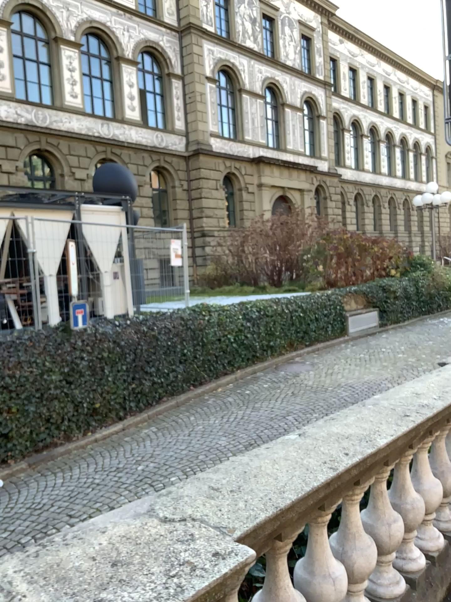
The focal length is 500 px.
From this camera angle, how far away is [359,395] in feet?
7.84

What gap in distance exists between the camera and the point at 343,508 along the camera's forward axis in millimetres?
1945

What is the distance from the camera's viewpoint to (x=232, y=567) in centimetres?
108

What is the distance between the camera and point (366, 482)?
75.2 inches

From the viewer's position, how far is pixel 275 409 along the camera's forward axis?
218cm

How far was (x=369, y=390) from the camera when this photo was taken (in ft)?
8.16

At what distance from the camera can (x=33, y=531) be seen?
1.21 meters

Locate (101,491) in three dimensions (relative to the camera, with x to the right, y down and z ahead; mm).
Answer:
(-352, 560, 1431)

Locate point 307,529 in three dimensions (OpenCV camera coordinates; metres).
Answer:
(0.30, 0.84, 1.80)

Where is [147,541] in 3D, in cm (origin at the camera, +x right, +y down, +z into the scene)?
(-17, 56, 114)

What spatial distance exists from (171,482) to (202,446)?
11.7 inches

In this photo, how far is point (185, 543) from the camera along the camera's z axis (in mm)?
1134

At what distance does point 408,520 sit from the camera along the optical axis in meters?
2.45

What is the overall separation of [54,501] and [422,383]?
74.7 inches
